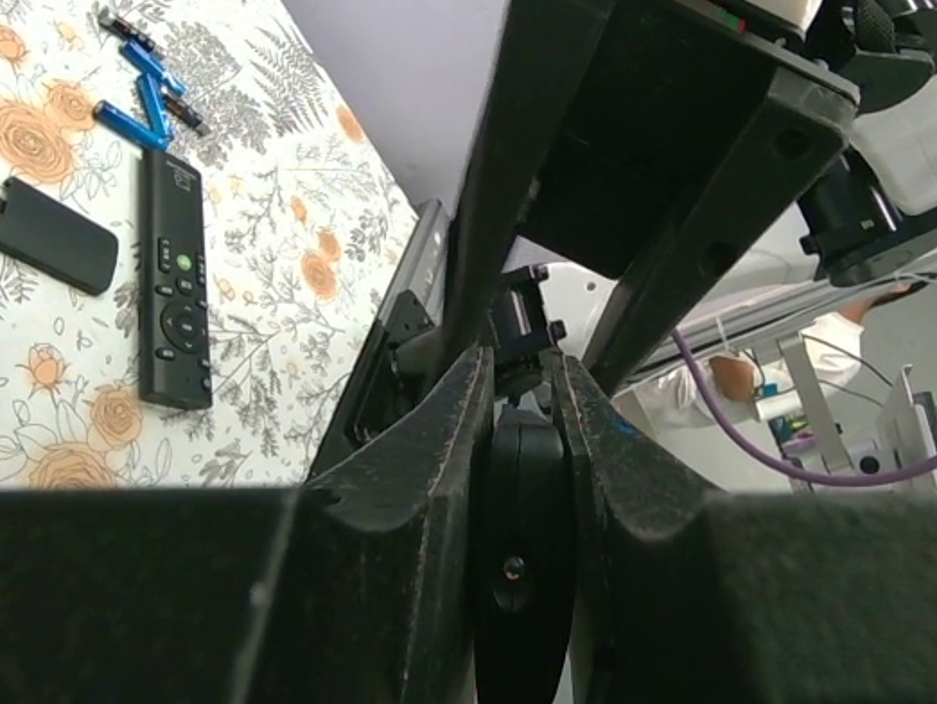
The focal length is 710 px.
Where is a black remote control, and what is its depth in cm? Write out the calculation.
Position in the image: (175, 299)
Endpoints: (142, 279), (205, 279)
Apparent size = 205 − 142 = 63 px
True size ≈ 3.4 cm
Depth = focal length × true size ÷ apparent size = 710 × 3.4 ÷ 63 = 38.3 cm
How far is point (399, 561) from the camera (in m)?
0.046
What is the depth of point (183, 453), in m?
0.354
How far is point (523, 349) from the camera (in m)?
0.504
